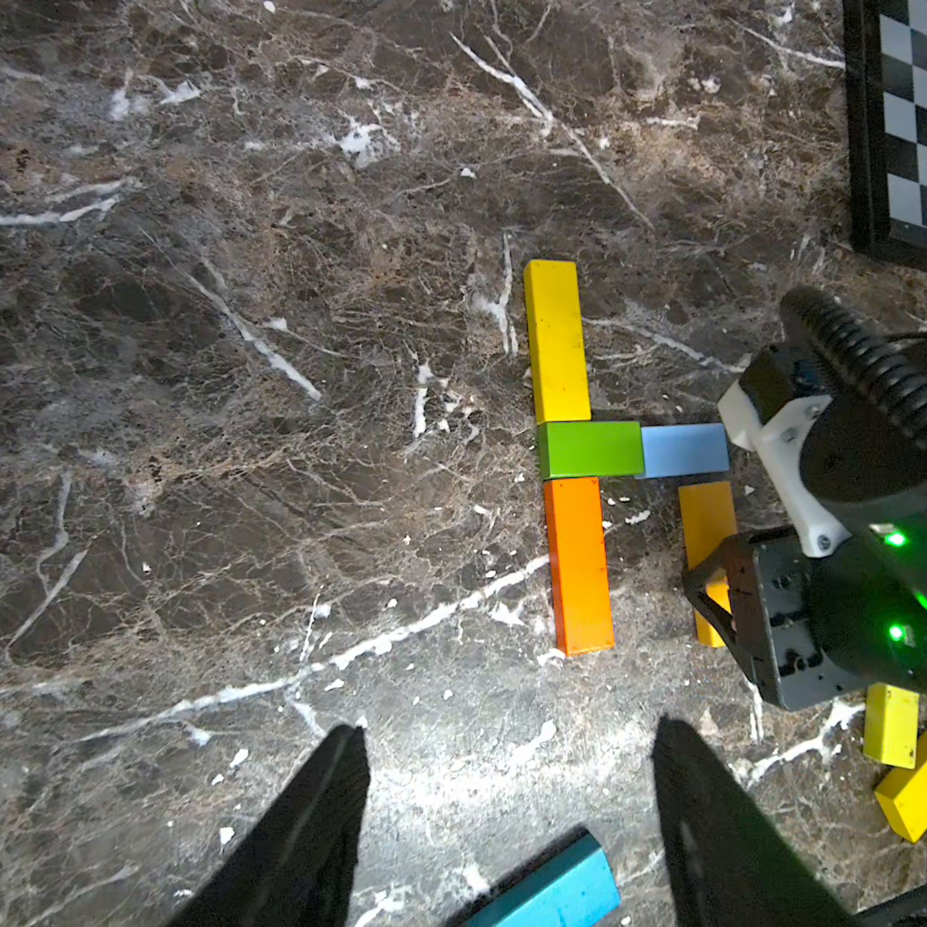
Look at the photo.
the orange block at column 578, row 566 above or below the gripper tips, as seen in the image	above
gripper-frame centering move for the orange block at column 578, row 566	right 4.2 centimeters, down 9.6 centimeters
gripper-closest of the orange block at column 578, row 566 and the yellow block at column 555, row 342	the orange block
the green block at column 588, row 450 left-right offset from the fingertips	right 4.9 centimeters
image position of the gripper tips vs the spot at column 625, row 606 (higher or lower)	lower
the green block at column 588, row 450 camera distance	29.8 centimeters
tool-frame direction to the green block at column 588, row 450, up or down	down
